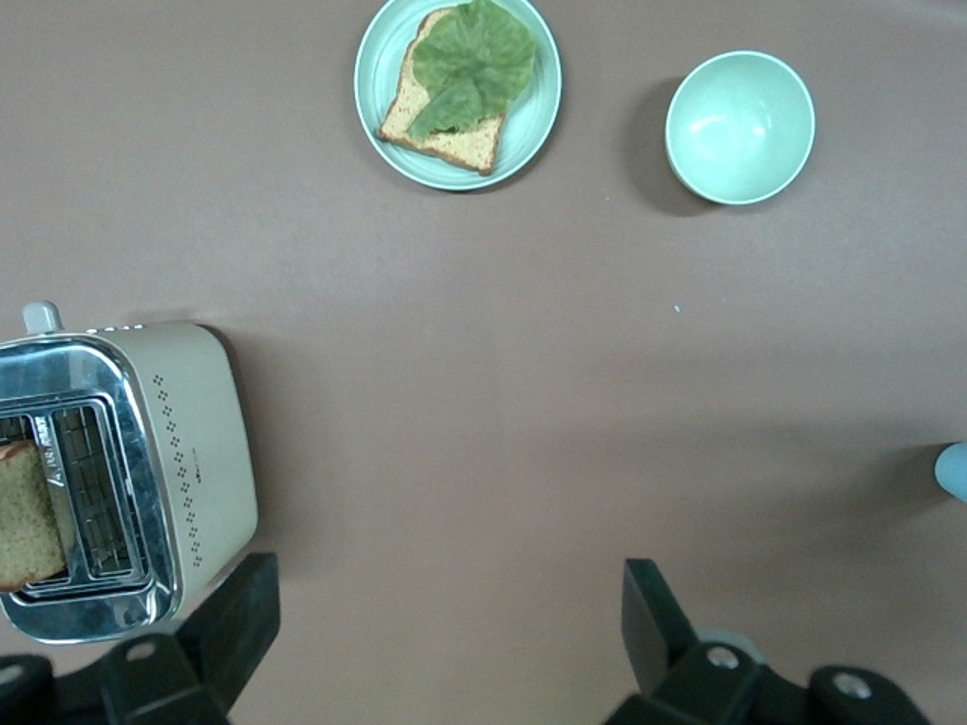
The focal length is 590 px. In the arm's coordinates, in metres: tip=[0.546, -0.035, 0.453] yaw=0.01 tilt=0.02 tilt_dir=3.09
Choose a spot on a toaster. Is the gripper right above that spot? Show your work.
Toaster: at (129, 408)
Going straight down, the gripper lands at: (489, 390)
Gap right in the image ≈ -0.272 m
Gap up in the image ≈ 0.013 m (measured parallel to the ground, though from here the point appears below the landing spot)
Image right, in the arm's axes = (cos(yaw), sin(yaw)) = (cos(0.01), sin(0.01)) = (1.000, 0.010)
Image up, in the arm's axes = (-sin(yaw), cos(yaw)) = (-0.010, 1.000)
Move = gap right × image right + gap up × image up = -0.272 × (1.000, 0.010) + 0.013 × (-0.010, 1.000) = (-0.272, 0.010) m
Target = tip + move = (0.546, -0.035) + (-0.272, 0.010) = (0.274, -0.025) m
Length of the move = √((-0.272)² + 0.010²) = 0.272 m
Lined up (within 0.02 m)? 0.272 ≥ 0.02, so no
